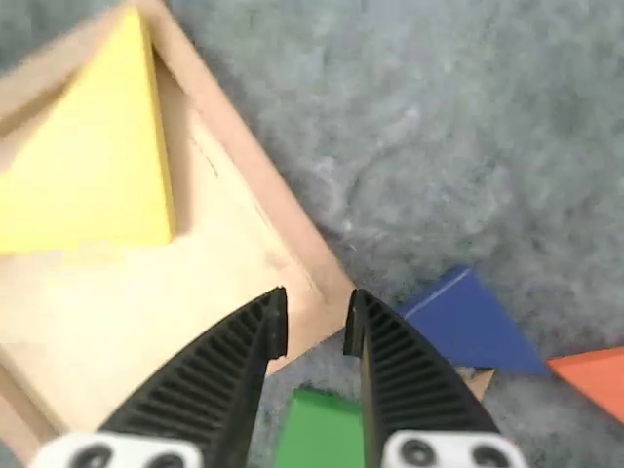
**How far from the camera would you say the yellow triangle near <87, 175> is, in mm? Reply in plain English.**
The z-distance from the camera to the yellow triangle near <87, 175> is 134 mm.

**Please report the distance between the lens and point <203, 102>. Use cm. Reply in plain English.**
Point <203, 102> sits 13.3 cm from the camera.

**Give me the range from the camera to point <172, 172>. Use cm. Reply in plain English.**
The distance between the lens and point <172, 172> is 14.2 cm.

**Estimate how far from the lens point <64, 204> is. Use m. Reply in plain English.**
Looking through the camera, point <64, 204> is about 0.135 m away.

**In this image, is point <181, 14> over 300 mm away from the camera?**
No

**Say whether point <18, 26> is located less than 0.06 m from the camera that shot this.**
No

